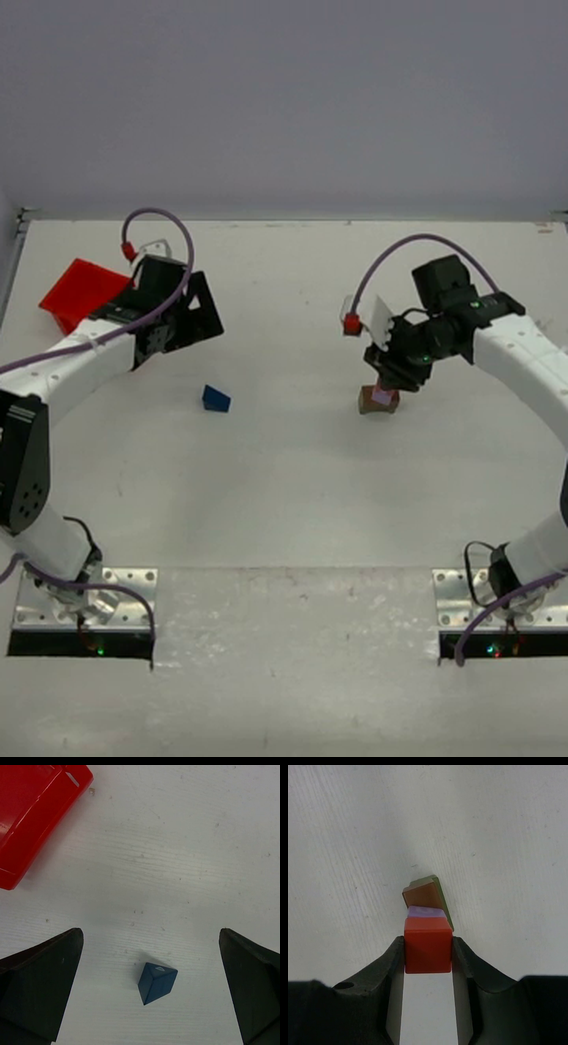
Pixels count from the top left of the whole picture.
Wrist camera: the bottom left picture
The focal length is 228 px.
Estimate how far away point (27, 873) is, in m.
0.211
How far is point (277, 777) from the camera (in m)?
0.254
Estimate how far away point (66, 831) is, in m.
0.213
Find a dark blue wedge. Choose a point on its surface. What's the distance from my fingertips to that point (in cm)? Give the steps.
Where the fingertips would meet: pixel (148, 944), depth ≈ 14.8 cm
Dark blue wedge: pixel (157, 982), depth ≈ 22.5 cm
Forward = object depth − fingertip depth = 22.5 − 14.8 = 7.7 cm
Right of the fingertips ≈ 0.5 cm
Down from the fingertips ≈ 5.1 cm
Total distance = √(forward² + right² + down²) = √(7.7² + 0.5² + 5.1²) = 9.2 cm
